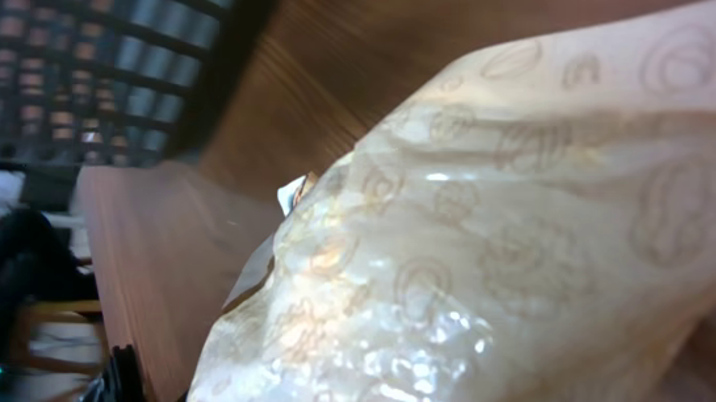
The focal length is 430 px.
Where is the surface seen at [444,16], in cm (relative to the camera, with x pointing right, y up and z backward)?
(4.9, 10.4, -23.7)

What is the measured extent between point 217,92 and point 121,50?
8.7 cm

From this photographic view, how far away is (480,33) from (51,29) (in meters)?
0.274

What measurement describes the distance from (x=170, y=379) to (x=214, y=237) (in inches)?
5.83

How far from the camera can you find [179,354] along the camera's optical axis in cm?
40.2

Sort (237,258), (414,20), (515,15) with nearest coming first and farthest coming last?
(515,15), (414,20), (237,258)

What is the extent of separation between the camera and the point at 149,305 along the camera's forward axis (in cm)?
46.5

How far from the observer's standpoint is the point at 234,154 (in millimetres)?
379

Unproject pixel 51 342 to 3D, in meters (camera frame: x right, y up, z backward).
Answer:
(-1.573, -0.726, -2.203)

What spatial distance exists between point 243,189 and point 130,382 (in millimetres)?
257

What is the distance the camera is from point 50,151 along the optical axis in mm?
339

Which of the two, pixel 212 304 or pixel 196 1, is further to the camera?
pixel 212 304

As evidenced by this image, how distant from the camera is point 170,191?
0.464m

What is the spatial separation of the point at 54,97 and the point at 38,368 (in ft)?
6.636

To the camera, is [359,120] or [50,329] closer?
[359,120]

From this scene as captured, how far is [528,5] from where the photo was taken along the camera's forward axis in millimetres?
203

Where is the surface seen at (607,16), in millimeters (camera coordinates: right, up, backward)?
(107, 79, -177)

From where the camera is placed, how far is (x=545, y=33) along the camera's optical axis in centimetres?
19.6

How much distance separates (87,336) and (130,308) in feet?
7.322

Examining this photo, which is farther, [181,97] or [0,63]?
[181,97]

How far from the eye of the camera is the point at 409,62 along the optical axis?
0.251 m

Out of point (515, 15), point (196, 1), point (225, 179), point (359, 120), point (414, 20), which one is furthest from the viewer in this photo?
point (225, 179)

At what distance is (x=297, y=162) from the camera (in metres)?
0.312
